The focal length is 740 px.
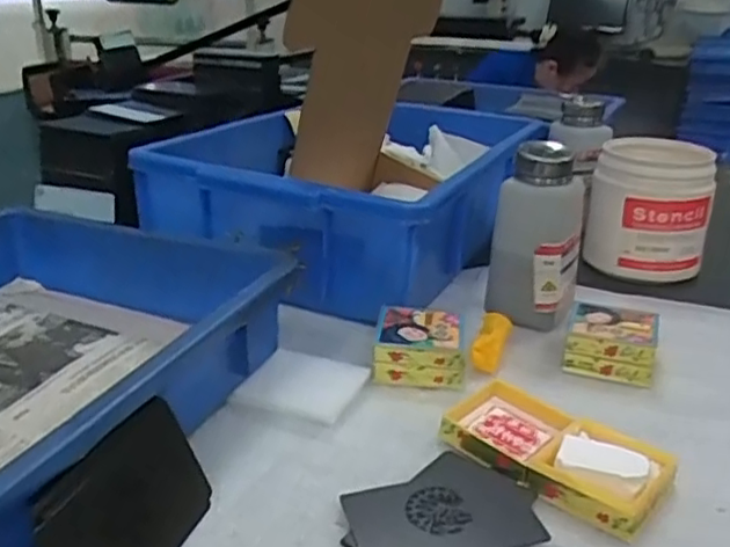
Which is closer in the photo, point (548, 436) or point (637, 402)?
point (548, 436)

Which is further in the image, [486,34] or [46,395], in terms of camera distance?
[486,34]

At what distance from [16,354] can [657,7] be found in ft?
7.726

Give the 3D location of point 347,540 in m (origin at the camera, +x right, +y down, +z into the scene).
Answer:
(-0.008, 0.119, 0.327)

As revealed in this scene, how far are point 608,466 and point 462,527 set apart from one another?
77mm

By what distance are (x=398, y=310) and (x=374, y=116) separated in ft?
0.965

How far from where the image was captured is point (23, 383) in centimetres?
42.6

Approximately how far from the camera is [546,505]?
35.3cm

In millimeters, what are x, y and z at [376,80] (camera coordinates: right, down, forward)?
(10, -173, 661)

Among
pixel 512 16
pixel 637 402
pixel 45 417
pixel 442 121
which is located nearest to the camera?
pixel 45 417

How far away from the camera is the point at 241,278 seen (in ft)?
1.515

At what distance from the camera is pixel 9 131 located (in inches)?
41.21

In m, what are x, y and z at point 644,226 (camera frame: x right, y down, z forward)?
(0.220, -0.037, 0.578)

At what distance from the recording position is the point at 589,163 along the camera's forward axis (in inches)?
26.94

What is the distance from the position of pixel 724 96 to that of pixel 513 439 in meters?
2.402

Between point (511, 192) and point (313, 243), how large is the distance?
0.140m

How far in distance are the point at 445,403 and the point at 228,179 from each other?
210 mm

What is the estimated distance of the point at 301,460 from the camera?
1.257 ft

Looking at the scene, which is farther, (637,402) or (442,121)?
(442,121)

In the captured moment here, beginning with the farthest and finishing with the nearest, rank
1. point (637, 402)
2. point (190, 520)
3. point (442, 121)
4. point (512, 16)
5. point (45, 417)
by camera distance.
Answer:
point (512, 16)
point (442, 121)
point (637, 402)
point (45, 417)
point (190, 520)

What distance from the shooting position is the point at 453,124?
76.1cm

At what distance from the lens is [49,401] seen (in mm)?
410

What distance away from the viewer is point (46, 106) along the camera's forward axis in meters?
1.066
